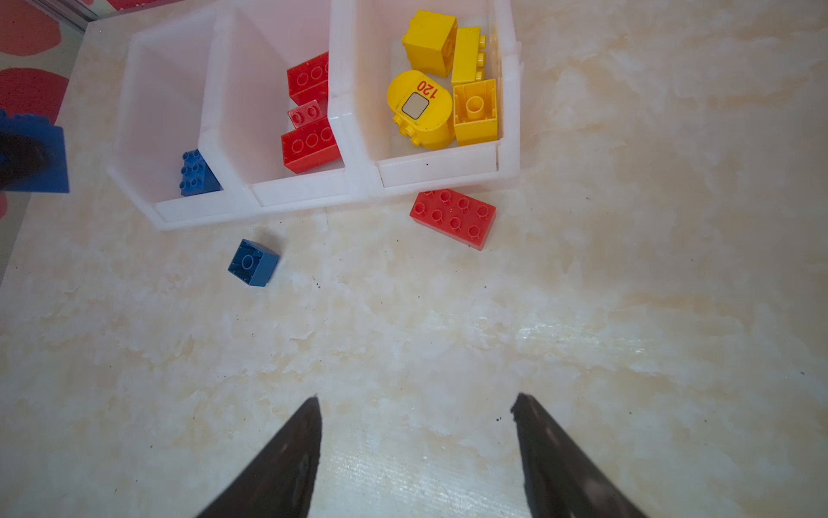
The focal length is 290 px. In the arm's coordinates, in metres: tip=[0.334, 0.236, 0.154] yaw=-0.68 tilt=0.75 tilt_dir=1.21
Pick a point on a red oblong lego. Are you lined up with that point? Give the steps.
Red oblong lego: pixel (453, 218)
Going straight down, the gripper lands at: (465, 366)
Gap right in the picture ≈ -0.004 m
Gap up in the picture ≈ 0.105 m
Picture right, in the arm's axes = (cos(yaw), sin(yaw)) = (cos(-0.68), sin(-0.68)) = (0.778, -0.629)
Picture up, in the arm's axes = (-sin(yaw), cos(yaw)) = (0.629, 0.778)
Move = gap right * picture right + gap up * picture up = -0.004 * (0.778, -0.629) + 0.105 * (0.629, 0.778) = (0.063, 0.084) m
New position = tip + move = (0.334, 0.236) + (0.063, 0.084) = (0.397, 0.320) m
Length of the move = sqrt(0.063^2 + 0.084^2) = 0.105 m
Lined up (within 0.02 m)? 0.105 >= 0.02, so no
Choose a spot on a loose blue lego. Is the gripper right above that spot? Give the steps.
Loose blue lego: pixel (252, 262)
Going straight down, the gripper lands at: (465, 366)
Gap right in the picture ≈ -0.194 m
Gap up in the picture ≈ 0.081 m
Picture right, in the arm's axes = (cos(yaw), sin(yaw)) = (cos(-0.68), sin(-0.68)) = (0.778, -0.629)
Picture up, in the arm's axes = (-sin(yaw), cos(yaw)) = (0.629, 0.778)
Move = gap right * picture right + gap up * picture up = -0.194 * (0.778, -0.629) + 0.081 * (0.629, 0.778) = (-0.100, 0.185) m
New position = tip + move = (0.334, 0.236) + (-0.100, 0.185) = (0.234, 0.421) m
Length of the move = sqrt((-0.100)^2 + 0.185^2) = 0.210 m
Lined up (within 0.02 m)? 0.210 >= 0.02, so no
